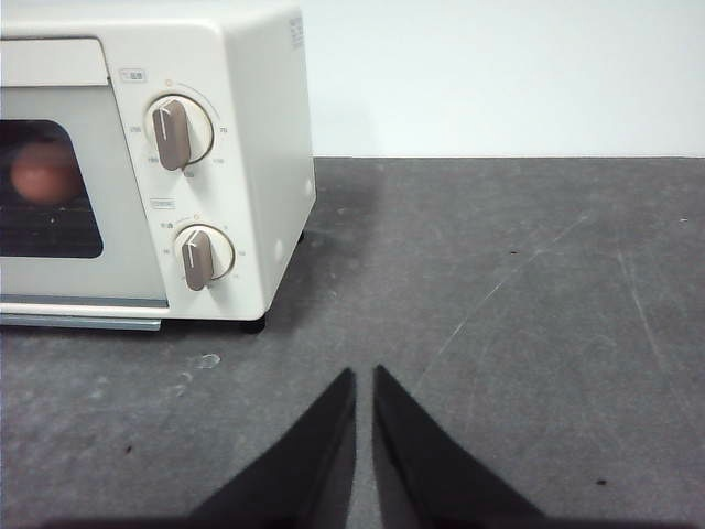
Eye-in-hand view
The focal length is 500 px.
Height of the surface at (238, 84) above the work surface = 0.175 m
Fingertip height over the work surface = 0.134 m
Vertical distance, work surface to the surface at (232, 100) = 0.168 m
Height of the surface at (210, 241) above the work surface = 0.086 m
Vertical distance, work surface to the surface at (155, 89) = 0.173 m
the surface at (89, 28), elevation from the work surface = 0.202 m
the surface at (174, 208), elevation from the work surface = 0.107 m
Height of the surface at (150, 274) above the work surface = 0.059 m
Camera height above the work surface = 0.220 m
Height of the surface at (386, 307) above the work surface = 0.000 m
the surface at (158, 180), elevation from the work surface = 0.124 m
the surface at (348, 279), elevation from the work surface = 0.000 m
